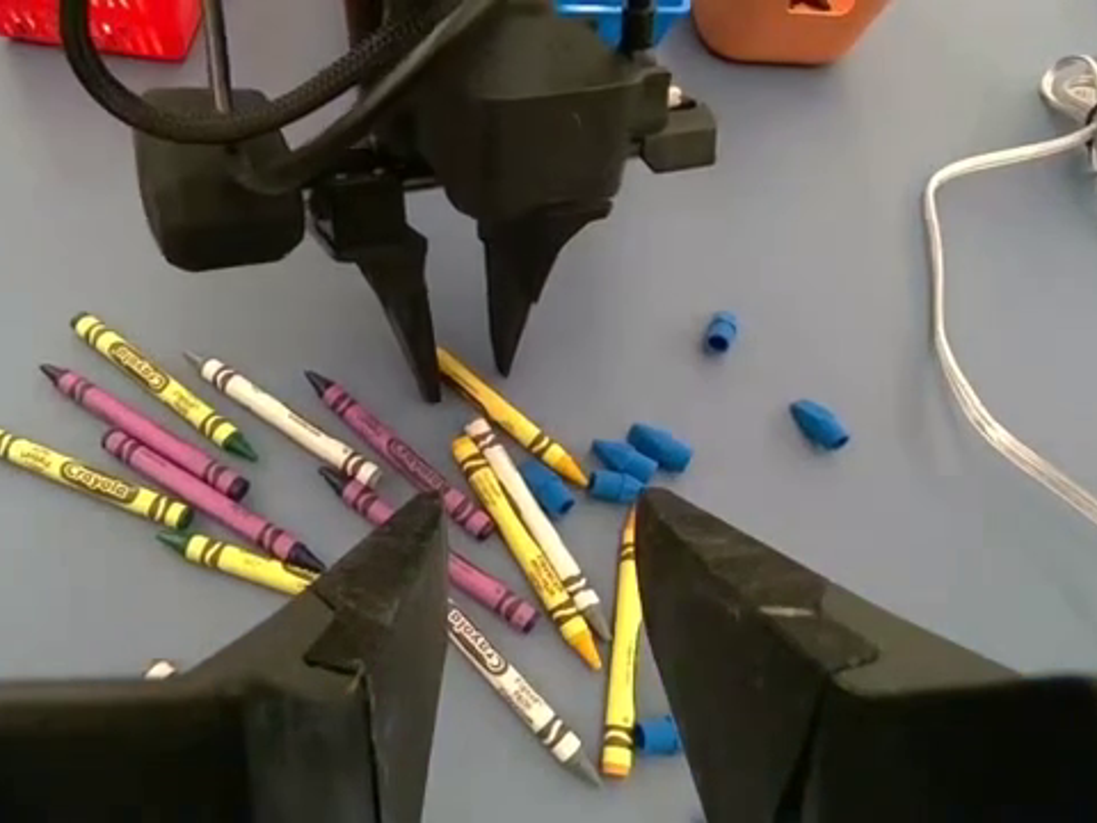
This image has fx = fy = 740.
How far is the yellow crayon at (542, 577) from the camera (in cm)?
25.2
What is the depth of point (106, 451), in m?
0.260
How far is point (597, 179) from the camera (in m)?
0.190
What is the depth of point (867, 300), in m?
0.330
